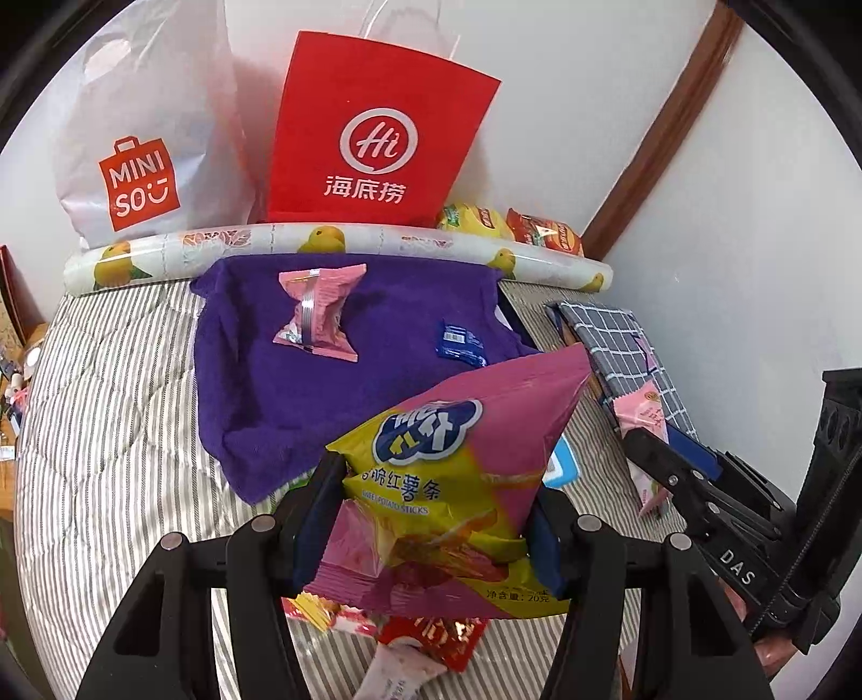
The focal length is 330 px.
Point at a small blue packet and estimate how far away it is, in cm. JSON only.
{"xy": [460, 343], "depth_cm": 34.7}
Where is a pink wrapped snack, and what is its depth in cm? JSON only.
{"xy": [317, 312], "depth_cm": 26.2}
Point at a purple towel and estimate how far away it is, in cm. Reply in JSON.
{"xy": [334, 371], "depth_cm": 29.3}
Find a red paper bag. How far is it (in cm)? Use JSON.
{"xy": [376, 133], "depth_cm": 28.3}
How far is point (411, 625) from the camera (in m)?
0.182
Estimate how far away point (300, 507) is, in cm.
8.1
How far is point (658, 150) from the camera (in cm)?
45.6
